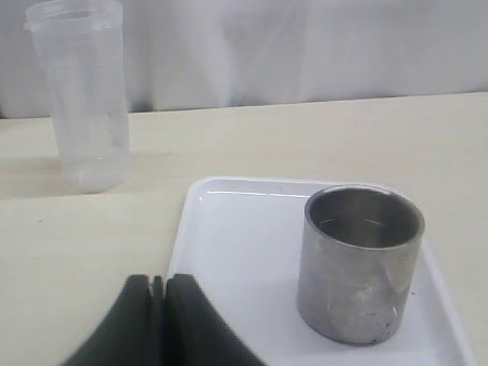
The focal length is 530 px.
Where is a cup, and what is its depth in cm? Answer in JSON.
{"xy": [363, 230], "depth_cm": 37.0}
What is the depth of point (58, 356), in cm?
35.1
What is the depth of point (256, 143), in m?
0.598
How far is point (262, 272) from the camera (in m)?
0.409
